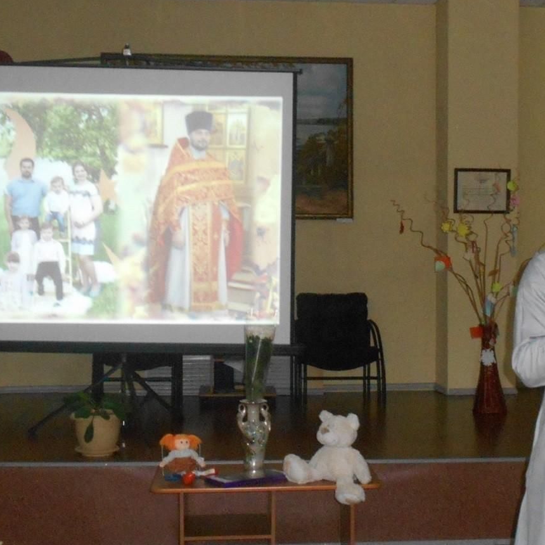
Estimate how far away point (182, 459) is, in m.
3.516
